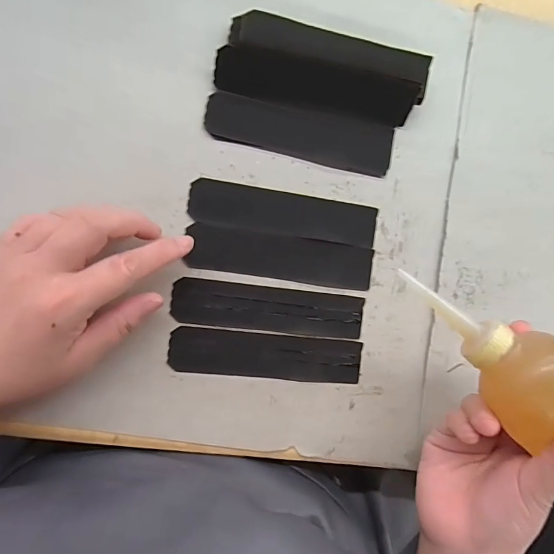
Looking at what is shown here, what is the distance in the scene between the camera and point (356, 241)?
1.021 feet

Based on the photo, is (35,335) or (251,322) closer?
(35,335)

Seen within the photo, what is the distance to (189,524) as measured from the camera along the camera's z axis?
19.8 centimetres

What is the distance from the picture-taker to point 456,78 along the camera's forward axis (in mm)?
324

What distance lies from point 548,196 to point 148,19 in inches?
13.43

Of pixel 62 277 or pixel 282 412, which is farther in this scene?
pixel 282 412

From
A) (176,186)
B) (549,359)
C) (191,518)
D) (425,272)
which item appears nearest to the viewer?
(191,518)

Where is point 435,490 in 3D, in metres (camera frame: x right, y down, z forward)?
(0.107, 0.145, 0.276)

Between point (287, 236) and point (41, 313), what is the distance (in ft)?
0.544

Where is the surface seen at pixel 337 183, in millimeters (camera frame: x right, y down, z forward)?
(46, -71, 309)

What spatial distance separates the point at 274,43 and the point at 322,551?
314 millimetres

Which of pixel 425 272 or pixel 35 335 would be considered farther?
pixel 425 272

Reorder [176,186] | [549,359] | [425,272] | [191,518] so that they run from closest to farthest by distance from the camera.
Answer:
[191,518] < [549,359] < [176,186] < [425,272]

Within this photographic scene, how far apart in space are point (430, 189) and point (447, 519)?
0.234 meters

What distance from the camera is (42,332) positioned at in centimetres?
22.0

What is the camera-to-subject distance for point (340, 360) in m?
0.306

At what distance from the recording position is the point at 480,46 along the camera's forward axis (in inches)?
12.99

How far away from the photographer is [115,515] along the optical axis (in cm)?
19.4

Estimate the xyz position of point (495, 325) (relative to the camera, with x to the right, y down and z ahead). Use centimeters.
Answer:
(12.9, 2.9, 24.0)

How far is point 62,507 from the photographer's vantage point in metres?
0.195

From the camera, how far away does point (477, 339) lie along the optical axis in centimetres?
24.1

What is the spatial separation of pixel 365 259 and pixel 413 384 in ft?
0.340

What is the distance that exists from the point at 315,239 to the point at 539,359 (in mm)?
160
